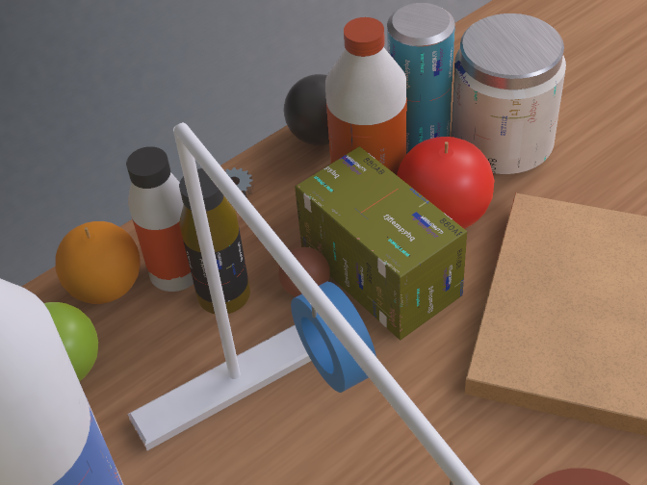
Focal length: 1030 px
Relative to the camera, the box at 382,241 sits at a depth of 741 millimeters.
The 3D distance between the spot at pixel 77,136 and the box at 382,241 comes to 1352 millimeters.
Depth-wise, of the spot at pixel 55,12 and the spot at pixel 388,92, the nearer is the spot at pixel 388,92.
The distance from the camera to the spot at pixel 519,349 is 740 millimeters.
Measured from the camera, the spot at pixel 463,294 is 801 millimeters away.
